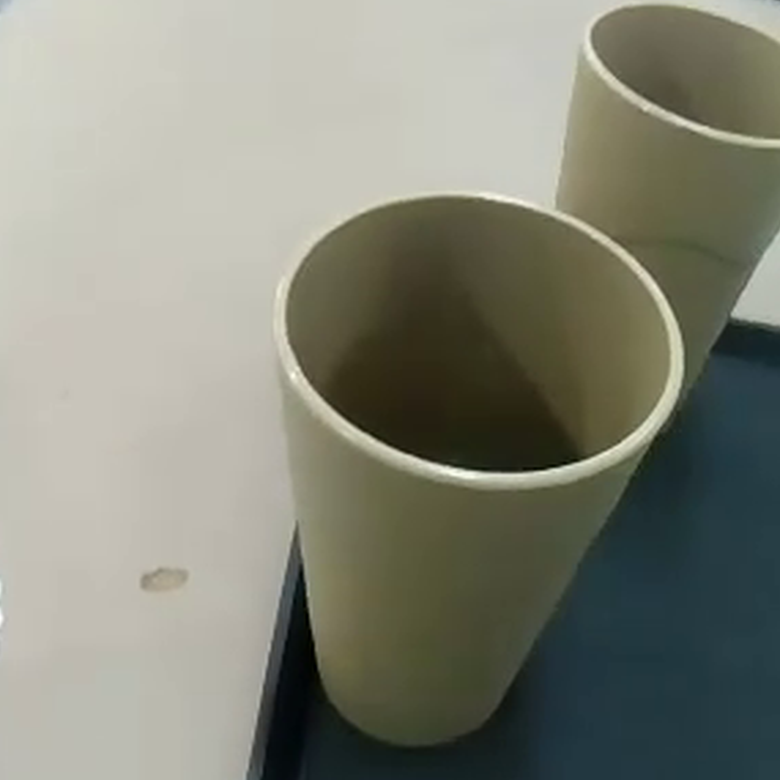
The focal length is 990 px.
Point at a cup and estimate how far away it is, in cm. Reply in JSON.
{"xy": [474, 351], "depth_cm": 26.0}
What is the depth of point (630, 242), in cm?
30.7
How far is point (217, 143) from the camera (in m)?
0.475
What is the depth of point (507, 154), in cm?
50.9
